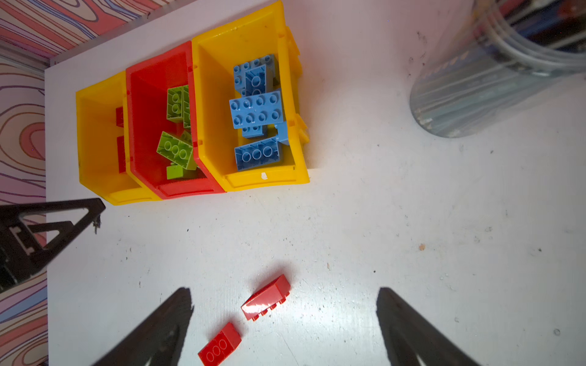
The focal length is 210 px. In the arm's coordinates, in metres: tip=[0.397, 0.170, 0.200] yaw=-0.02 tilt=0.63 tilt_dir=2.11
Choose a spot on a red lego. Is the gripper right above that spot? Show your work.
Red lego: pixel (271, 295)
Spot straight below the gripper: (331, 230)
Gap right in the image ≈ -0.072 m
Gap up in the image ≈ -0.075 m
Image right, in the arm's axes = (cos(yaw), sin(yaw)) = (cos(-0.02), sin(-0.02)) = (1.000, -0.020)
Image up, in the arm's axes = (-sin(yaw), cos(yaw)) = (0.020, 1.000)
Move = gap right · image right + gap up · image up = -0.072 · (1.000, -0.020) + (-0.075) · (0.020, 1.000) = (-0.073, -0.074) m
Target = tip + move = (0.397, 0.170) + (-0.073, -0.074) = (0.324, 0.096) m
Distance to move = √((-0.073)² + (-0.074)²) = 0.104 m
Lined up (within 0.02 m)? 0.104 ≥ 0.02, so no
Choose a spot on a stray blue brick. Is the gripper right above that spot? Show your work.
Stray blue brick: pixel (257, 154)
Spot straight below the gripper: (331, 230)
Gap right in the image ≈ -0.095 m
Gap up in the image ≈ 0.097 m
Image right, in the arm's axes = (cos(yaw), sin(yaw)) = (cos(-0.02), sin(-0.02)) = (1.000, -0.020)
Image up, in the arm's axes = (-sin(yaw), cos(yaw)) = (0.020, 1.000)
Move = gap right · image right + gap up · image up = -0.095 · (1.000, -0.020) + 0.097 · (0.020, 1.000) = (-0.093, 0.099) m
Target = tip + move = (0.397, 0.170) + (-0.093, 0.099) = (0.304, 0.269) m
Distance to move = √((-0.093)² + 0.099²) = 0.136 m
Lined up (within 0.02 m)? 0.136 ≥ 0.02, so no
